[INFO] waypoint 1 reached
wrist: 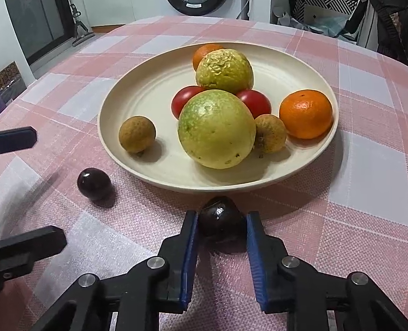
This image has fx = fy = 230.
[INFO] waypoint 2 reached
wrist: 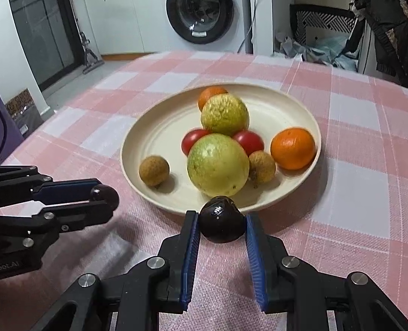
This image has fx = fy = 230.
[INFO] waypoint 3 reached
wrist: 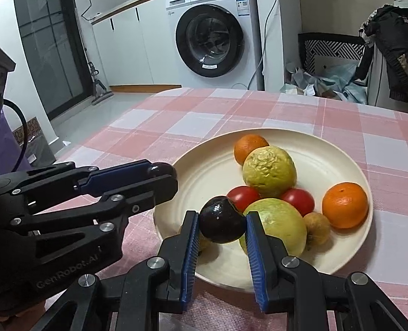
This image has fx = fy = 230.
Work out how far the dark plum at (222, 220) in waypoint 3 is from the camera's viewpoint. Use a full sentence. Measured from the camera, the dark plum at (222, 220) in waypoint 3 is 11.0 cm away.
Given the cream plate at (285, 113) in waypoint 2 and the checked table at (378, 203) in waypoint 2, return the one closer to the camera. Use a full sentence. Looking at the cream plate at (285, 113) in waypoint 2 and the checked table at (378, 203) in waypoint 2, the camera sits closer to the checked table.
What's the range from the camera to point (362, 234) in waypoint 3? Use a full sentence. Point (362, 234) in waypoint 3 lies at roughly 13.3 cm from the camera.
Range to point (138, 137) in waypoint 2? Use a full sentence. Looking through the camera, point (138, 137) in waypoint 2 is about 25.0 cm away.
